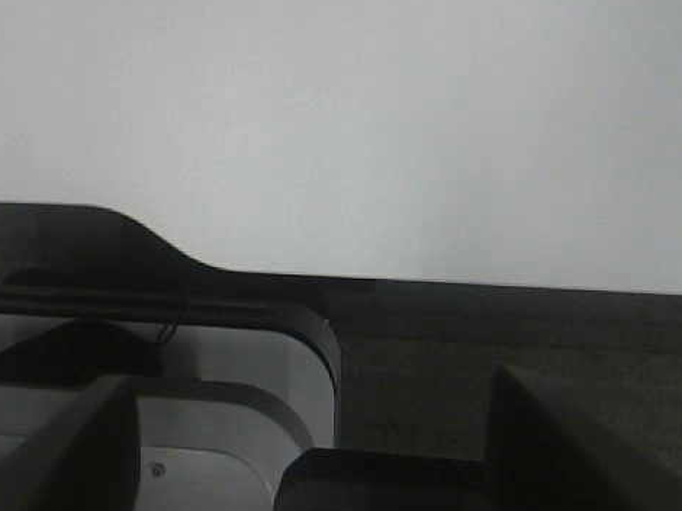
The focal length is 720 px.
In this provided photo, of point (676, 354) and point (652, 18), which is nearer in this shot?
point (652, 18)

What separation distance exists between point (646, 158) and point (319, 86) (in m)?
0.122

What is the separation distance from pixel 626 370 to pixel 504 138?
3.155 ft

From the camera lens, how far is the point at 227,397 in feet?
1.069

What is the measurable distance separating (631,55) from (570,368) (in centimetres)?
93.8

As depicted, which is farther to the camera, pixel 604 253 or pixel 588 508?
pixel 604 253

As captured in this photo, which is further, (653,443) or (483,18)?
(653,443)

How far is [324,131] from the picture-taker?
0.277 meters

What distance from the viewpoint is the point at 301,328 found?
3.080 feet

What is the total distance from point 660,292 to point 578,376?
906 mm

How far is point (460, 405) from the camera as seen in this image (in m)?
1.161

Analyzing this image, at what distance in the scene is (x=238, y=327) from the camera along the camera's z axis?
35.96 inches

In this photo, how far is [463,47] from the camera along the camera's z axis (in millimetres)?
267

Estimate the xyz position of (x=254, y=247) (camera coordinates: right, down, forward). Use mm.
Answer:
(-34, -3, 286)

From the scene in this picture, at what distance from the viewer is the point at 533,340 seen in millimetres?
1132

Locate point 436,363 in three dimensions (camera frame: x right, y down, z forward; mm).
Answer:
(148, 169, 1150)

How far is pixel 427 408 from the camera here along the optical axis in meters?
1.165

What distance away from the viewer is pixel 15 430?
330 millimetres

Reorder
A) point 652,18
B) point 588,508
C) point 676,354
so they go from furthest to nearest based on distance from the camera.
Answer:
point 676,354 > point 652,18 > point 588,508

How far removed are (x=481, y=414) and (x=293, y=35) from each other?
978 mm

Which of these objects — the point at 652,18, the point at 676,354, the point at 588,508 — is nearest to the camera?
the point at 588,508

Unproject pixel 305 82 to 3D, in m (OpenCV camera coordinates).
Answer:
(-0.014, -0.066, 0.274)

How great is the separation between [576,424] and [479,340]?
106.0 cm
